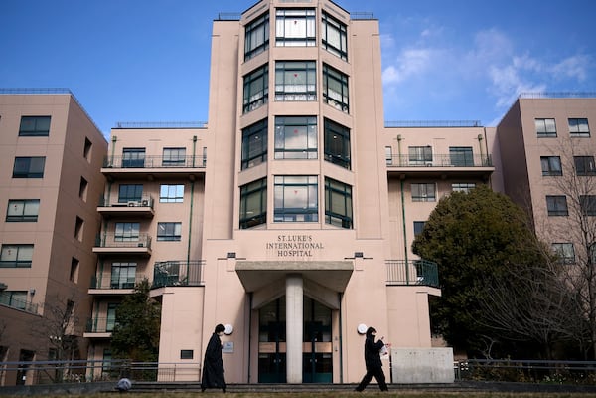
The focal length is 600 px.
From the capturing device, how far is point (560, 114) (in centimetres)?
4053

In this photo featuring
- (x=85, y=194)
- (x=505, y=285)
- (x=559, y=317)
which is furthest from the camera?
(x=85, y=194)

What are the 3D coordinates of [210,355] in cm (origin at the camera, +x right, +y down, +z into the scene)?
(-233, 414, 1591)

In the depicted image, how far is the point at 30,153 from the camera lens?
125 feet

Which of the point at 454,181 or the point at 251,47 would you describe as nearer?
the point at 251,47

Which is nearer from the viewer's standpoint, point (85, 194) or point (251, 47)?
point (251, 47)

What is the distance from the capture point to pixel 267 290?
25.2 m

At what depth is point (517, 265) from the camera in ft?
105

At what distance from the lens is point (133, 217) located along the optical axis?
42.4 metres

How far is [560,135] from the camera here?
3994cm

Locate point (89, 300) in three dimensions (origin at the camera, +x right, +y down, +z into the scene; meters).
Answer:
(-14.03, 6.86, 40.53)

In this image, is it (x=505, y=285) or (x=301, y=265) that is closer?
(x=301, y=265)

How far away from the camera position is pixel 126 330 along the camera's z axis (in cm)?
3559

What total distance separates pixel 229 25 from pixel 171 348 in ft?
57.1

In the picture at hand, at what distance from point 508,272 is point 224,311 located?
15.9 m

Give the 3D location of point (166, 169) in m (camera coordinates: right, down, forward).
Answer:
(-9.17, -2.04, 41.91)

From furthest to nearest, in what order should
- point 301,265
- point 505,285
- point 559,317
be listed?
point 505,285, point 559,317, point 301,265

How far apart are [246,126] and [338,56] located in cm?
605

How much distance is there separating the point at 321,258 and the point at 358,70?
1149 cm

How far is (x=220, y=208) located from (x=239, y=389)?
36.5 feet

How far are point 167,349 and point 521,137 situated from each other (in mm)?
26996

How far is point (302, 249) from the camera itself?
2541 cm

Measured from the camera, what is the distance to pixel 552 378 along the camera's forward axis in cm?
2322
